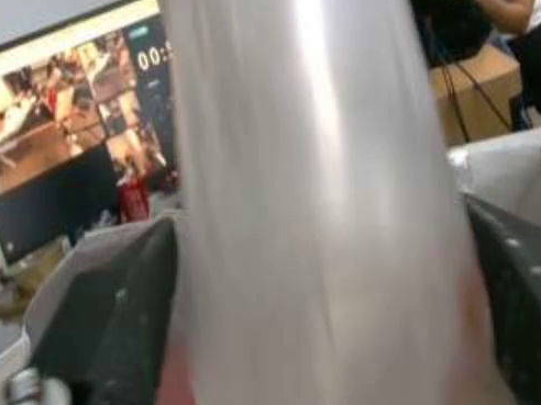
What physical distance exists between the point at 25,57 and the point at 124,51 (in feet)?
0.822

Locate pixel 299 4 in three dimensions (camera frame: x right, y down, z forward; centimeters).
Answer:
(0.6, -2.9, 10.4)

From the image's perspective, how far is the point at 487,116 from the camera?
1.523 m

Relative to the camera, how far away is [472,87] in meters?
1.527

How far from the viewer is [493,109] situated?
4.956 feet

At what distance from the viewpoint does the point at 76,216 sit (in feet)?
4.386

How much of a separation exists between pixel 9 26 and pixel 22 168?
235.8 centimetres

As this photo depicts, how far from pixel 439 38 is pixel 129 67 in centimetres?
97.2

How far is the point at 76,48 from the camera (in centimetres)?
135.6

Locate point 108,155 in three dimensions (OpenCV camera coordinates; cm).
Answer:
(-42.2, -9.2, 139.0)

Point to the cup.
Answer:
(302, 165)

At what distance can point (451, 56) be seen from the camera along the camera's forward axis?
5.711 feet

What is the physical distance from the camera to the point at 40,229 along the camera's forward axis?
1284 millimetres

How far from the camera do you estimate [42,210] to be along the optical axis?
1295 mm

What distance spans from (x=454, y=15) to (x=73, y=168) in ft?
3.904
